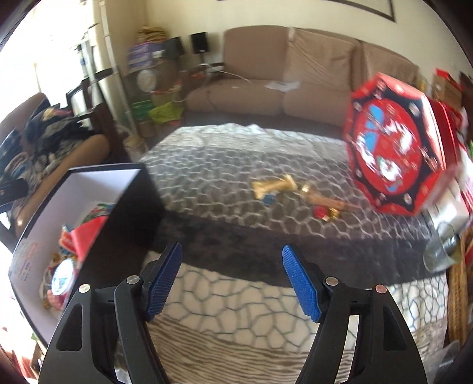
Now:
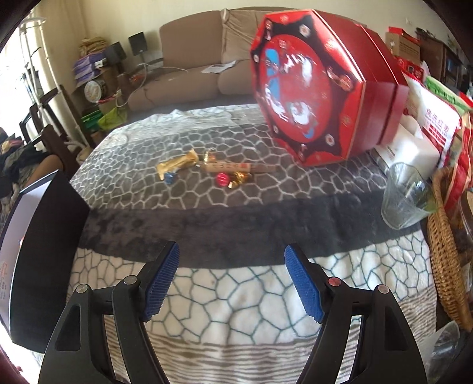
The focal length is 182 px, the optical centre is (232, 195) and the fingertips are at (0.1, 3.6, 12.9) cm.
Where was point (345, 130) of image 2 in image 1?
[421, 195]
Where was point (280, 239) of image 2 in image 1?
[363, 270]
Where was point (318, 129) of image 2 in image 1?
[401, 188]
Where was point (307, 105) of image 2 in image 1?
[397, 167]
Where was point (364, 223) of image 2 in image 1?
[412, 263]
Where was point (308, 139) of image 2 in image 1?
[389, 192]
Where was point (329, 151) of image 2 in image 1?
[404, 206]
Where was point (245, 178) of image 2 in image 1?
[338, 215]
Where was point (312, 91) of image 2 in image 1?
[405, 158]
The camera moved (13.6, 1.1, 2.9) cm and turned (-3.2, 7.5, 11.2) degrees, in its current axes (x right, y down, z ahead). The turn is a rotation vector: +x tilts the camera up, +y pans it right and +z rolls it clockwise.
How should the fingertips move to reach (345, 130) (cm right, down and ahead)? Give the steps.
In image 1: (421, 195)
Lens distortion: too large to triangulate
Depth by eye ≈ 17.3 cm
Right of the camera ≈ 13.1 cm
Down from the camera ≈ -7.7 cm
From the fingertips = (right, down, depth) - fingertips = (13.1, -7.7, 17.3) - (0.1, 3.6, 12.9) = (13.0, -11.3, 4.4) cm
Would closing now pinch that exact spot? no
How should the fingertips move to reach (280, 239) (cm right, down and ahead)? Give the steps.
In image 1: (363, 270)
Lens distortion: too large to triangulate
Depth by eye ≈ 22.3 cm
Right of the camera ≈ 6.2 cm
Down from the camera ≈ 5.5 cm
From the fingertips = (right, down, depth) - fingertips = (6.2, 5.5, 22.3) - (0.1, 3.6, 12.9) = (6.1, 1.9, 9.4) cm
Would closing now pinch that exact spot? no
